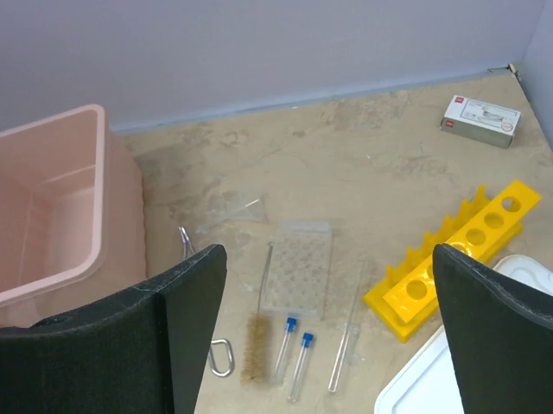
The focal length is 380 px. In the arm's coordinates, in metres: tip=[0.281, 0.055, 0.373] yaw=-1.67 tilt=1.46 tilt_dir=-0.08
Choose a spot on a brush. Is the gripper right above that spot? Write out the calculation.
Brush: at (257, 323)
Spot straight below the gripper: (373, 382)
Gap right in the picture ≈ -0.153 m
Gap up in the picture ≈ 0.076 m
Picture right, in the arm's axes = (cos(yaw), sin(yaw)) = (cos(-1.67), sin(-1.67)) = (-0.099, -0.995)
Picture up, in the arm's axes = (-sin(yaw), cos(yaw)) = (0.995, -0.099)
Move = gap right × picture right + gap up × picture up = -0.153 × (-0.099, -0.995) + 0.076 × (0.995, -0.099) = (0.091, 0.145) m
Goal = tip + move = (0.281, 0.055) + (0.091, 0.145) = (0.372, 0.200) m
Distance to move = √(0.091² + 0.145²) = 0.171 m
Lined up (within 0.02 m)? 0.171 ≥ 0.02, so no
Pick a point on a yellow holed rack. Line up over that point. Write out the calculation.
Yellow holed rack: at (485, 226)
Spot straight below the gripper: (373, 382)
Gap right in the picture ≈ 0.143 m
Gap up in the picture ≈ 0.154 m
Picture right, in the arm's axes = (cos(yaw), sin(yaw)) = (cos(-1.67), sin(-1.67)) = (-0.099, -0.995)
Picture up, in the arm's axes = (-sin(yaw), cos(yaw)) = (0.995, -0.099)
Move = gap right × picture right + gap up × picture up = 0.143 × (-0.099, -0.995) + 0.154 × (0.995, -0.099) = (0.139, -0.158) m
Goal = tip + move = (0.281, 0.055) + (0.139, -0.158) = (0.420, -0.103) m
Distance to move = √(0.139² + (-0.158)²) = 0.210 m
Already lined up (within 0.02 m)? 0.210 ≥ 0.02, so no
